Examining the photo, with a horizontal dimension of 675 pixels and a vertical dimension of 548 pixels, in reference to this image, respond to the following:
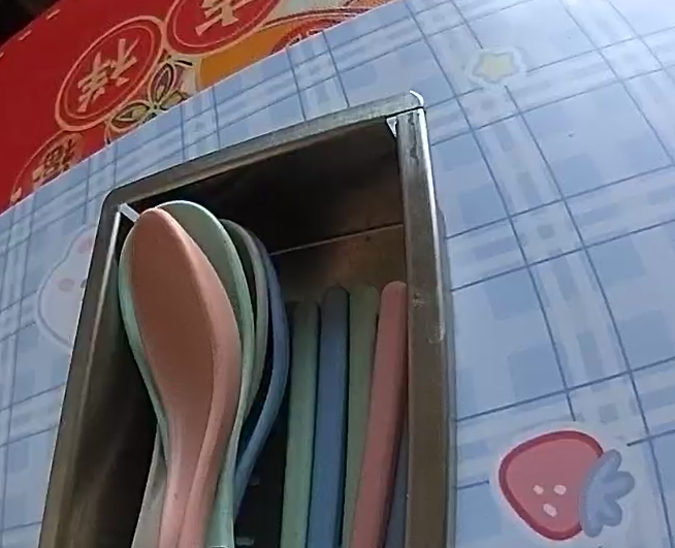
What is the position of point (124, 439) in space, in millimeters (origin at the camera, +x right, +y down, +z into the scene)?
(-54, 42, 153)

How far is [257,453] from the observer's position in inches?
5.81

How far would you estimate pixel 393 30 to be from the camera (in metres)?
0.23

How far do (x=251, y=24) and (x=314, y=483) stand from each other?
205 mm

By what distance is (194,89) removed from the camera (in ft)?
0.86

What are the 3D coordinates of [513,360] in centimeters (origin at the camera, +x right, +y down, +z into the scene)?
(4.3, 1.9, 14.9)

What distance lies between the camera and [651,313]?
0.14 metres

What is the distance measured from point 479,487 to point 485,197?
79 millimetres

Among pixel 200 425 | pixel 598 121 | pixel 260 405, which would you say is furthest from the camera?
pixel 598 121

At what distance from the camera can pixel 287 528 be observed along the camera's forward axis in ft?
0.47

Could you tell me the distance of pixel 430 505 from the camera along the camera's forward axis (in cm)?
10.0

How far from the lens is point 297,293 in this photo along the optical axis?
0.18 m

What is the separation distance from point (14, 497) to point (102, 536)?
8.0cm

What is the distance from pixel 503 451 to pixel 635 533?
36 mm

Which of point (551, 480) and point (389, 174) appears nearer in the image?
point (551, 480)

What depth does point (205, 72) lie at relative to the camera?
0.26 metres

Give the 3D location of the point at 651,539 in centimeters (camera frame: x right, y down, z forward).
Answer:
(7.0, 5.0, 11.6)

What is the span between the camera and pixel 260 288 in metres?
0.16

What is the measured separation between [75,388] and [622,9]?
0.21 m

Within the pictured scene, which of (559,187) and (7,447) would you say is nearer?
(559,187)

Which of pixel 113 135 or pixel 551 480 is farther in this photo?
pixel 113 135

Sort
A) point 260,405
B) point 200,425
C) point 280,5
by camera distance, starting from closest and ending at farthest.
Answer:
point 200,425
point 260,405
point 280,5

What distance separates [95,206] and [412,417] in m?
0.19
